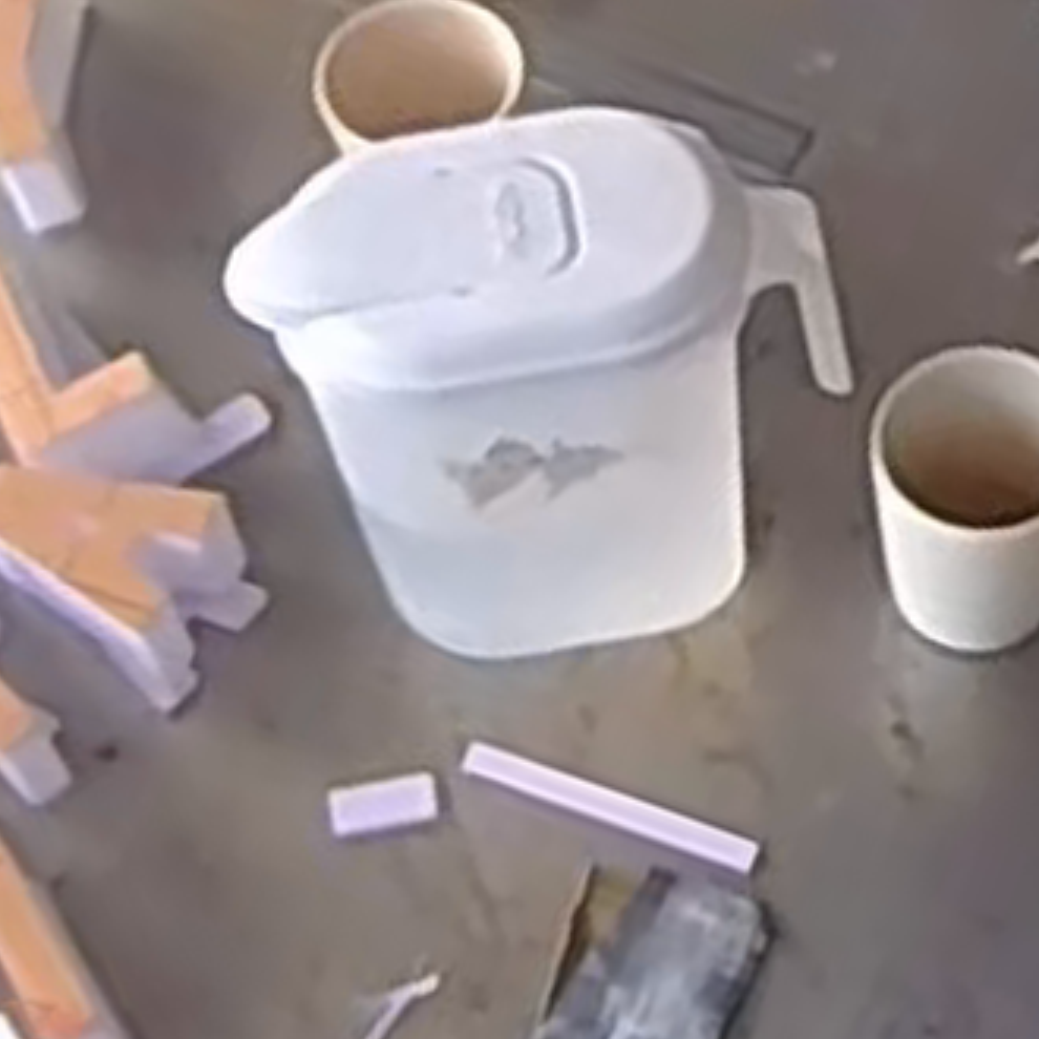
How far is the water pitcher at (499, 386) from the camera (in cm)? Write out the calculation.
Edges: (222, 291), (838, 291)
True span ≈ 20.1 cm
Span in pixels = 838 − 222 = 616 px
Focal length ≈ 2510 px
Depth = focal length × true span ÷ span in pixels = 2510 × 20.1 ÷ 616 = 81.9 cm
